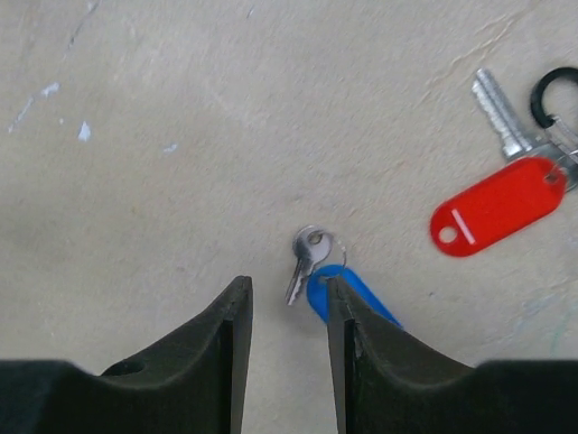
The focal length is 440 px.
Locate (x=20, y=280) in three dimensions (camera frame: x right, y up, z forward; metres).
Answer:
(-0.120, -0.028, 0.194)

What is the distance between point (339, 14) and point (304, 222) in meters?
0.076

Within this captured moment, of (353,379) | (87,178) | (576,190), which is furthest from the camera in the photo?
(87,178)

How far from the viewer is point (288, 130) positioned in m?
0.168

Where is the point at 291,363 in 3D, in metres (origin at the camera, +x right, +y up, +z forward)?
(0.001, -0.061, 0.179)

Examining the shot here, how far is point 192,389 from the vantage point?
6.0 cm

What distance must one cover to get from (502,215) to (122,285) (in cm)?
15.3

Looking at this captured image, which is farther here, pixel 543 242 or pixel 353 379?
pixel 543 242

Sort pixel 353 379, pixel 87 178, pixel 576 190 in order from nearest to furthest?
pixel 353 379 → pixel 576 190 → pixel 87 178

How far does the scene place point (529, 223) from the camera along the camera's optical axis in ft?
0.509

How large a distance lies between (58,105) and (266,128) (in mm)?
86

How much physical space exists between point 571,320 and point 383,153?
94 mm

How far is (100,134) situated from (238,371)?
121 mm

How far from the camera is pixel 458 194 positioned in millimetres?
160

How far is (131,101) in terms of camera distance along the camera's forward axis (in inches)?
6.91

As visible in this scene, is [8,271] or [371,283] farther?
[8,271]

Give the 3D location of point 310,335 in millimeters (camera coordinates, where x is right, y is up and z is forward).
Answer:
(9, -48, 177)

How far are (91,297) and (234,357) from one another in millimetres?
119

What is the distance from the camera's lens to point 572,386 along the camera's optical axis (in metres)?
0.032

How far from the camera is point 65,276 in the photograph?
0.623 feet

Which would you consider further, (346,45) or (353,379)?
(346,45)

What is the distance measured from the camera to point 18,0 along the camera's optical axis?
0.177 meters

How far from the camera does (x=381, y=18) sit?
15.8 centimetres
